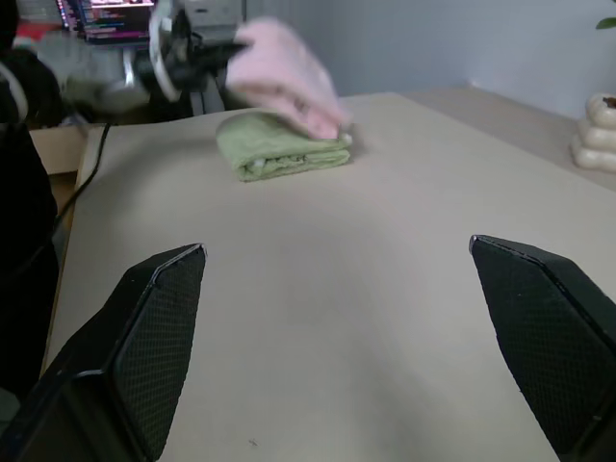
distance from camera to the surface at column 159, row 262	7.7 cm
camera range to the pink towel at column 290, row 76	44.9 cm
closer to camera (the surface at column 261, row 185 vs the surface at column 536, row 394)	the surface at column 536, row 394
distance camera to the surface at column 601, row 435	6.1 cm
distance from the surface at column 540, row 410 to the pink towel at column 290, row 76	43.9 cm
sensor-to-surface at column 313, row 130 distance	49.3 cm
the surface at column 584, row 175 vs the surface at column 540, row 410 closest	the surface at column 540, row 410
